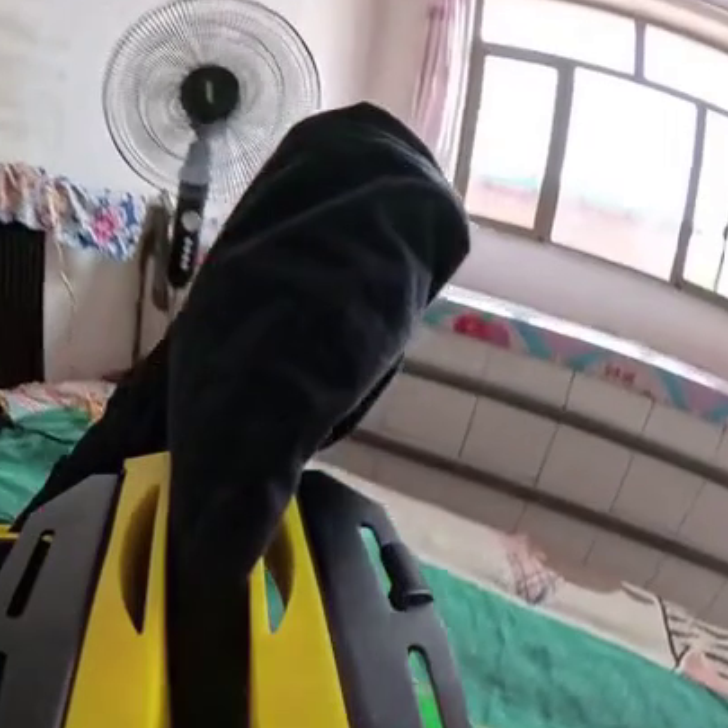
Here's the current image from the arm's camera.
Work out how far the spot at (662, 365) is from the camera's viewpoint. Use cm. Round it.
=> 251 centimetres
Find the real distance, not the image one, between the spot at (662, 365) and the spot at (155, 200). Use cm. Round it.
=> 306 centimetres
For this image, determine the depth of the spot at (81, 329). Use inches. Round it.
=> 108 inches
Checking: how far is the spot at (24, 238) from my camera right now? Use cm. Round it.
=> 212 centimetres
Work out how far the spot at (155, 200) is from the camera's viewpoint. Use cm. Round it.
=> 301 centimetres
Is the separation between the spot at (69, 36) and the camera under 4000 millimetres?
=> Yes
